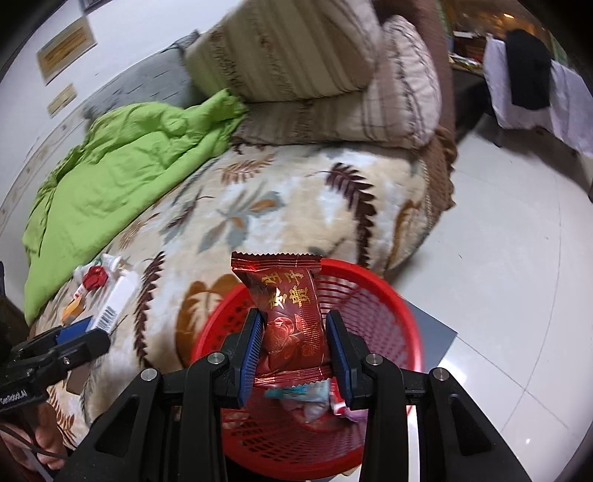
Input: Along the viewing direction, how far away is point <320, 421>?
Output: Roughly 26.0 centimetres.
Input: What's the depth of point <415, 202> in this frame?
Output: Roughly 36.7 centimetres.
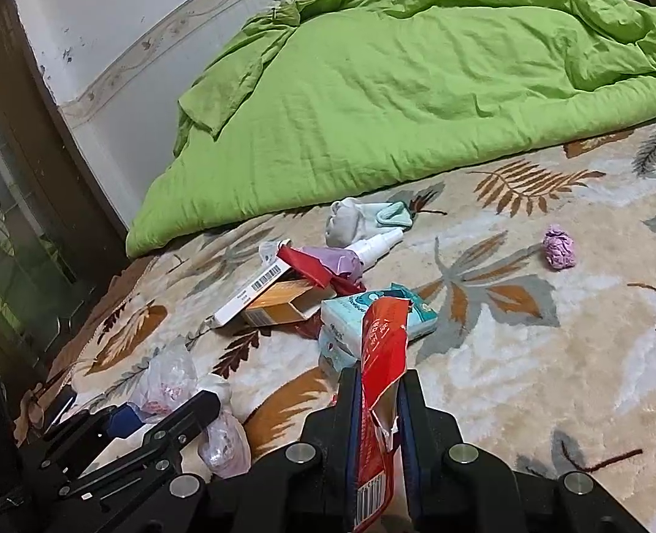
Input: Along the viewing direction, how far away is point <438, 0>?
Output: Roughly 58.1 centimetres.
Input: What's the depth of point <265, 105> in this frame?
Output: Roughly 63.0 centimetres.
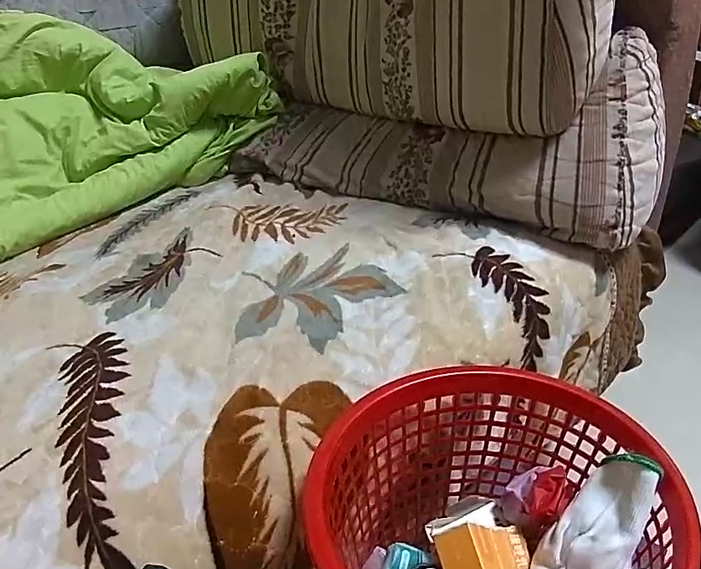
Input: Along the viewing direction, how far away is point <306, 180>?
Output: Roughly 71.6 centimetres.
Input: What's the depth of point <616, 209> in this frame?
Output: Roughly 48.5 centimetres.
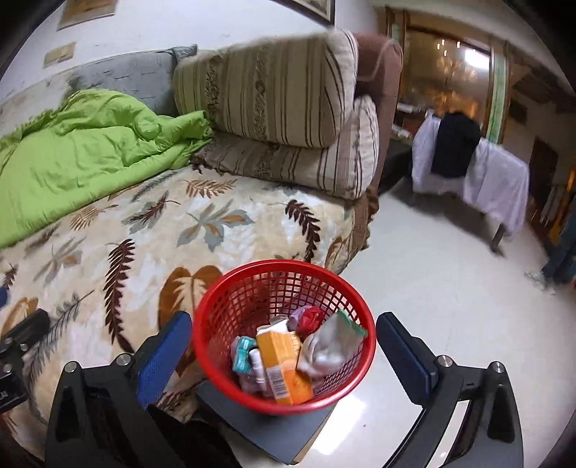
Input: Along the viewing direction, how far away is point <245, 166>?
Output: Roughly 61.1 centimetres.
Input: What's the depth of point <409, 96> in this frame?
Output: Roughly 226.2 centimetres.
